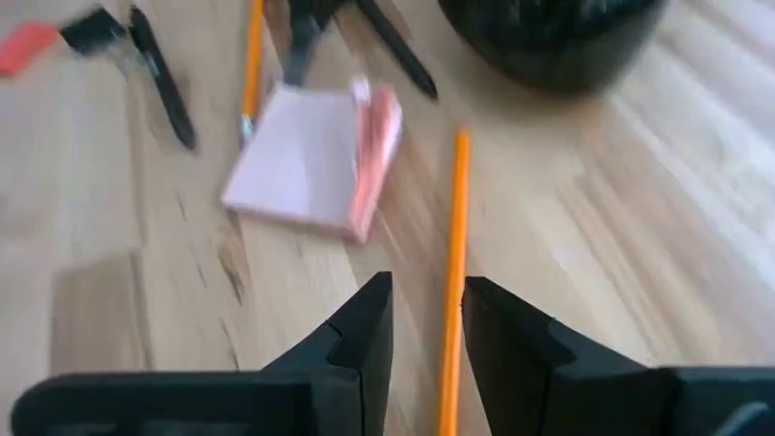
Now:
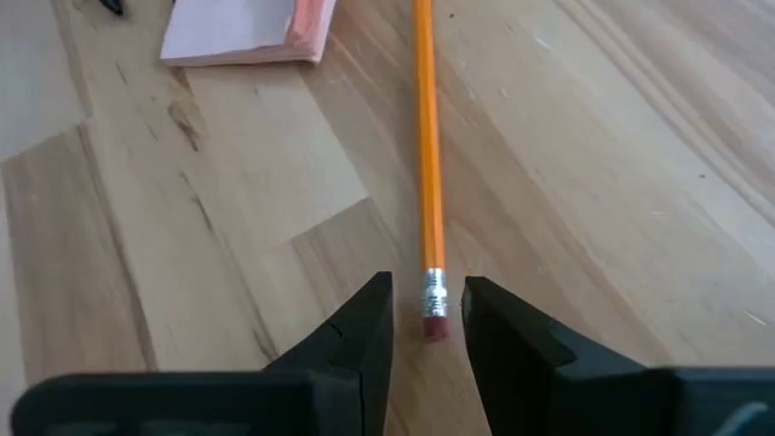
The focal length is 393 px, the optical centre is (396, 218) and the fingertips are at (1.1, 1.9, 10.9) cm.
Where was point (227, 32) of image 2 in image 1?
[285, 193]
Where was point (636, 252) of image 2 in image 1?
out of view
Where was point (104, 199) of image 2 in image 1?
[145, 330]
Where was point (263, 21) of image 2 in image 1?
[322, 195]
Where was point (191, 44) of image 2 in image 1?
[253, 195]
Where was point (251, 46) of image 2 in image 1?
[305, 212]
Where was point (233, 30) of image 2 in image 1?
[290, 194]
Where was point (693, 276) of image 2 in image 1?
out of view
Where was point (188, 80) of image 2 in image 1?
[241, 228]
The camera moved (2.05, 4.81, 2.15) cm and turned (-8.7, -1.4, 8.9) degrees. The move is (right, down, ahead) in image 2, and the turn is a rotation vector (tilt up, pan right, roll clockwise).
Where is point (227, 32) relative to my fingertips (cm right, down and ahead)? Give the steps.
Match in image 1: (285, 193)
Lens distortion: small
Corrected for the turn = (285, 193) rotated by (8.7, 1.4, -8.9) degrees = (286, 150)
Parallax in y = 150 - 32 = 118 px
Pixels from centre = 150 - 218 = -68 px
Depth = (focal length · move down - pixels from centre · move ahead) / parallax = (393 · 4.81 - (-68) · 2.15) / 118 = (1890.33 - (-146.2)) / 118 = 2036.53 / 118 = 17.3 cm
Right of the camera = (x - centre x) · depth / focal length = (227 - 396) · 17.3 / 393 = -7.4 cm
Down from the camera = (y - centre y) · depth / focal length = (32 - 218) · 17.3 / 393 = -8.2 cm
Offset = (right, down, depth) - fingertips = (-7.4, -8.2, 17.3) - (1.1, 1.9, 10.9) = (-8.5, -10.1, 6.4) cm
Between the fingers? no
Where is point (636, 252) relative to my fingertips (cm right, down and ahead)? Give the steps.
Match in image 1: out of view, so can't triangulate
Estimated depth ≈ 11.8 cm
Right of the camera = (x - centre x) · depth / focal length = (636 - 396) · 11.8 / 393 = 7.2 cm
Down from the camera = (y - centre y) · depth / focal length = (252 - 218) · 11.8 / 393 = 1.0 cm
Offset = (right, down, depth) - fingertips = (7.2, 1.0, 11.8) - (1.1, 1.9, 10.9) = (6.1, -0.9, 0.9) cm
Between the fingers? no
